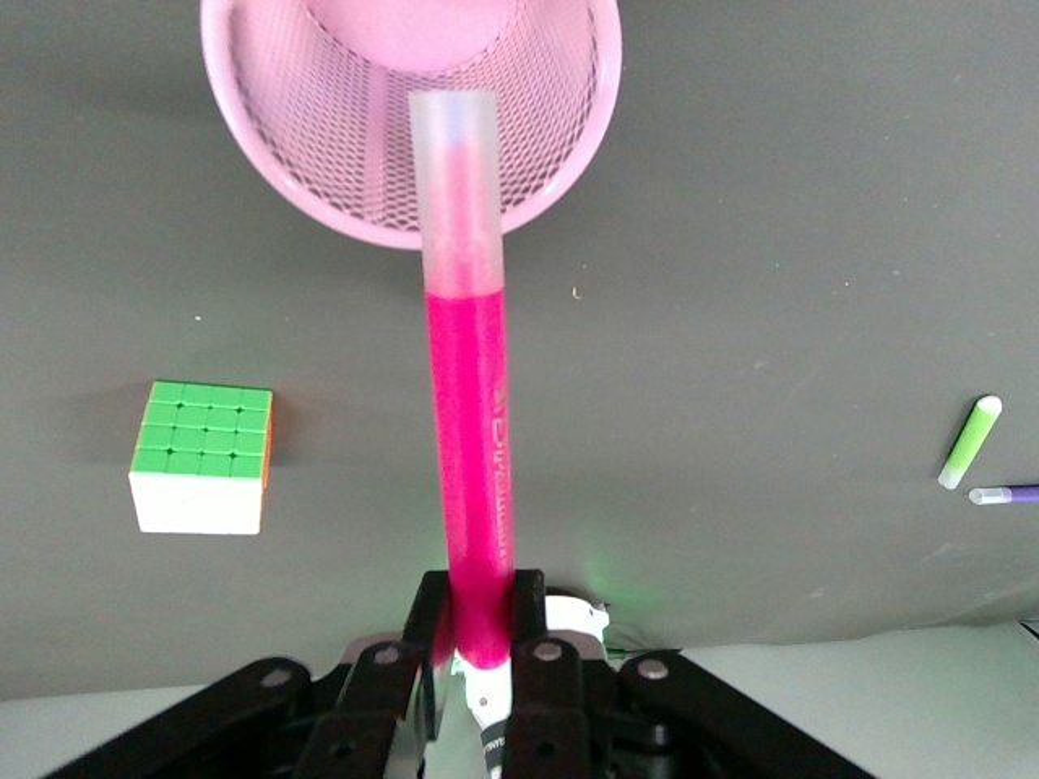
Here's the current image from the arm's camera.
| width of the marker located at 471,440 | 1.5 cm |
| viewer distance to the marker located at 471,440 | 12.8 cm |
